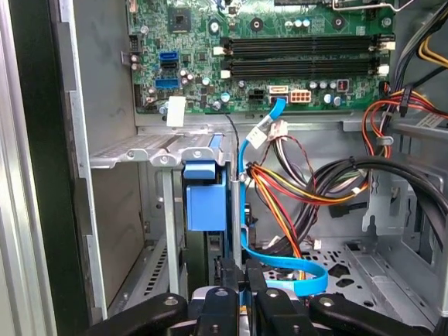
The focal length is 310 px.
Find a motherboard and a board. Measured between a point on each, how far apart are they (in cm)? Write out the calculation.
Motherboard: pixel (232, 38), depth ≈ 28.3 cm
Board: pixel (198, 7), depth ≈ 28.4 cm
Offset across the image ≈ 4.3 cm
Depth offset = 28.4 − 28.3 = 0.1 cm
Distance = √(offset across the image² + depth offset²) = √(4.3² + 0.1²) = 4.3 cm
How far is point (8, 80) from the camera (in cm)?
31.9
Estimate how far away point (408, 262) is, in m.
0.265
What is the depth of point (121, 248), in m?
0.260
